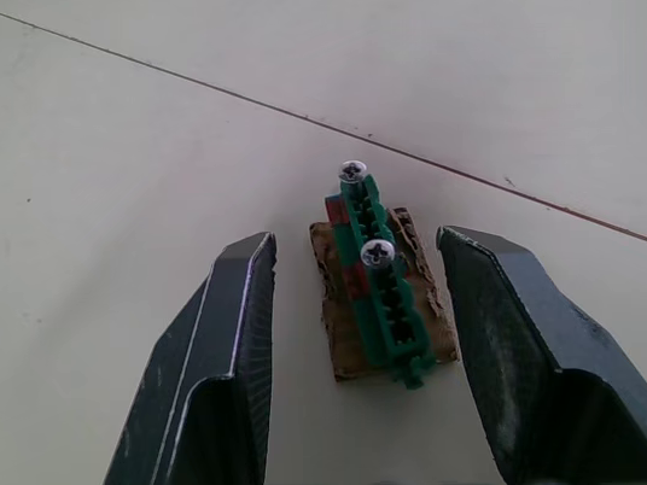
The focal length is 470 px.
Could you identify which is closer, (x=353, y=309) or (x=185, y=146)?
(x=353, y=309)

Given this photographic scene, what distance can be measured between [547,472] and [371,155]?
0.093 metres

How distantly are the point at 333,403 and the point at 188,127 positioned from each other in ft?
0.320

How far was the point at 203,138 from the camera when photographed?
0.146 metres

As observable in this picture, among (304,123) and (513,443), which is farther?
(304,123)

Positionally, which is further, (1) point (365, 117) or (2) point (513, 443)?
(1) point (365, 117)

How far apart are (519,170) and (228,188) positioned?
3.19 inches

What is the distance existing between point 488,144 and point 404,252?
4.7 cm

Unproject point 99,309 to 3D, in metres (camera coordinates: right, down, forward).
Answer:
(-0.057, 0.017, 0.117)

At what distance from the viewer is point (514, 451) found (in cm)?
7.0

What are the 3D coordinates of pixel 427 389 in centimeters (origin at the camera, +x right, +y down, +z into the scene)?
(2.1, 3.0, 9.9)

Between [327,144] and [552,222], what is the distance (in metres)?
0.065

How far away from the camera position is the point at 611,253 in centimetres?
11.6

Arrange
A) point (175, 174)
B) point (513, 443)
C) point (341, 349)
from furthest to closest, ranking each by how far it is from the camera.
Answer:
point (175, 174)
point (341, 349)
point (513, 443)

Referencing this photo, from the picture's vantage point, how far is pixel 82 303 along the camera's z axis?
0.386ft

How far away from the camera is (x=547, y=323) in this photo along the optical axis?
66 millimetres

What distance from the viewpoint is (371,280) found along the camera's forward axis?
78mm

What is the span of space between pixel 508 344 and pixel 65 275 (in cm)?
10.8

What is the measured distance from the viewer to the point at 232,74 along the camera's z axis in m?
0.156

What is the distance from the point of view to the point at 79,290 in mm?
120

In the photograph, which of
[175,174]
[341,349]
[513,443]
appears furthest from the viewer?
[175,174]

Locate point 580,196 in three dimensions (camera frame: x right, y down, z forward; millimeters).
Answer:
(66, -12, 123)

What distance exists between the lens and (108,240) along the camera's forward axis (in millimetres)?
128
